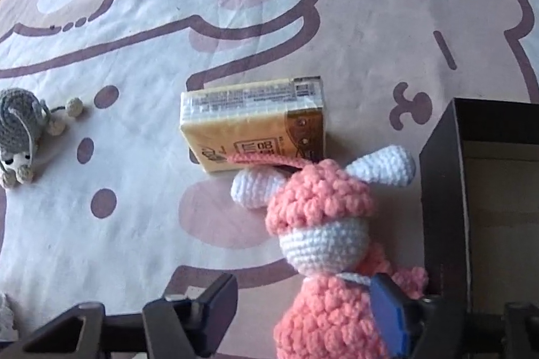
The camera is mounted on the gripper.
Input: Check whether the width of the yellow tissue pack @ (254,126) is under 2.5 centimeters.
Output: No.
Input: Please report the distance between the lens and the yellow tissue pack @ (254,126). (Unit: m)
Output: 0.195 meters.
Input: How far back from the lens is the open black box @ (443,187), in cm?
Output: 18.7 centimeters.
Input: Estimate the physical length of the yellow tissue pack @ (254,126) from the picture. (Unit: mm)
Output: 73 millimeters.
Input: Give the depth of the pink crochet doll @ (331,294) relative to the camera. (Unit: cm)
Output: 17.7 centimeters.
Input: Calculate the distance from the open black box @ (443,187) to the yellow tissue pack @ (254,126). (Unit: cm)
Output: 9.8 centimeters.
